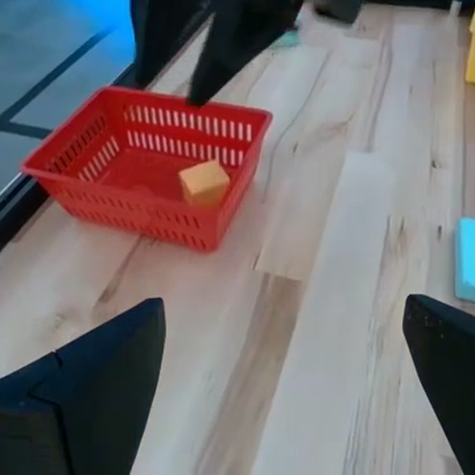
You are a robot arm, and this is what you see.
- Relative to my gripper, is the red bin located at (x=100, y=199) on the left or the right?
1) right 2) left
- 2) left
